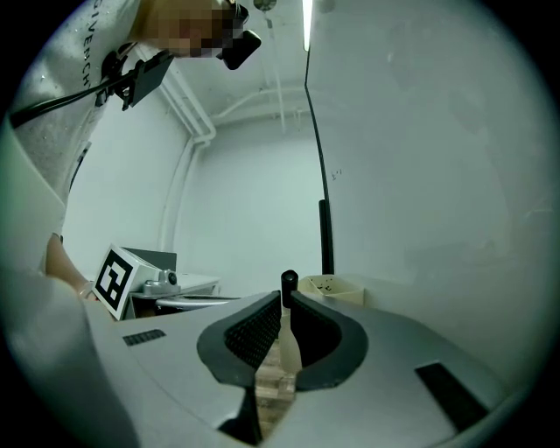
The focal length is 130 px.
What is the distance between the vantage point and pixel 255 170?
1.777 metres

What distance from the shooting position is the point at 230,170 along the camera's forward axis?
5.963ft

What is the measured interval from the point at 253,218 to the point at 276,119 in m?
1.816

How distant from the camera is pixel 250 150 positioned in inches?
73.23

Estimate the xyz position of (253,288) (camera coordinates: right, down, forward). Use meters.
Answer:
(-0.332, 0.783, 1.476)

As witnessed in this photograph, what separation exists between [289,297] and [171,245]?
2060 mm

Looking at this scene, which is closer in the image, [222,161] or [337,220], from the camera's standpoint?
[337,220]

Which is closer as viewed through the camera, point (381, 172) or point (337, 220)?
point (381, 172)

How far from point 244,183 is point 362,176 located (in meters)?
1.776

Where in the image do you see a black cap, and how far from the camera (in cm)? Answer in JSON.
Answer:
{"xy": [290, 287], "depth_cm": 10.0}

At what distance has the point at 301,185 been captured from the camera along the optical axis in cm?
167.4

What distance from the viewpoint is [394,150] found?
0.302ft

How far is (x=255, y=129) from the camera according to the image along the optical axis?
195.6 cm

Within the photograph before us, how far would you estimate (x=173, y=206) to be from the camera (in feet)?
5.038

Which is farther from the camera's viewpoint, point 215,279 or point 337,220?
point 215,279

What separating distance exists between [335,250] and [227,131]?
2.682 m

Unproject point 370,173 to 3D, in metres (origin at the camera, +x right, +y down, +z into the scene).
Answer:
(0.106, -0.059, 0.134)

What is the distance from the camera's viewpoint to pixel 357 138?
151 millimetres
